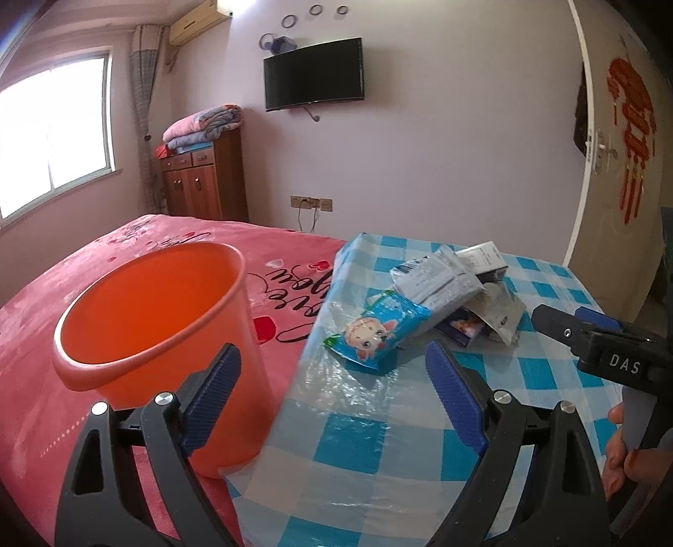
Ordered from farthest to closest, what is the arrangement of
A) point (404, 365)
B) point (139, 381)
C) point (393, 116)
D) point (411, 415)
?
point (393, 116)
point (404, 365)
point (411, 415)
point (139, 381)

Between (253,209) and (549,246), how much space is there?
2280 mm

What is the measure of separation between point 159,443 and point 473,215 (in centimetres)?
165.8

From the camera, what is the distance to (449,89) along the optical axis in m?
1.067

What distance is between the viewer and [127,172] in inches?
70.44

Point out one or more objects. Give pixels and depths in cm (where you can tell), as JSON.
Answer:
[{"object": "pink bedspread", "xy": [37, 336]}, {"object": "orange bucket", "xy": [155, 332], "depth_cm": 27.7}, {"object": "blue snack wrapper", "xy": [379, 332], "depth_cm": 27.8}, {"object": "bench", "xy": [543, 375], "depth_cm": 23.5}]

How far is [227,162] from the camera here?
1775mm

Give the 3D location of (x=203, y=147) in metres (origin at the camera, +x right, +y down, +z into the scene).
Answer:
(-0.997, -0.984, 1.631)

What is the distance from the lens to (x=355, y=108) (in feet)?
4.462

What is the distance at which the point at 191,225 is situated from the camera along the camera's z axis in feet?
3.386

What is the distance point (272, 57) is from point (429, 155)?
1.270 meters

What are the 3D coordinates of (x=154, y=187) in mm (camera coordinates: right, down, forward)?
(-1834, -893, 2075)

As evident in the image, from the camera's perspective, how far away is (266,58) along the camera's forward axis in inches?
50.57

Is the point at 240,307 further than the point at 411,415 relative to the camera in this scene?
No

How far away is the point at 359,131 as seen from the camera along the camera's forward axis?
1429mm

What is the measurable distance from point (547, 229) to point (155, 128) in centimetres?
346.3

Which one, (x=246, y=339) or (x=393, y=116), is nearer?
(x=246, y=339)

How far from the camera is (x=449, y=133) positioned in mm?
1207
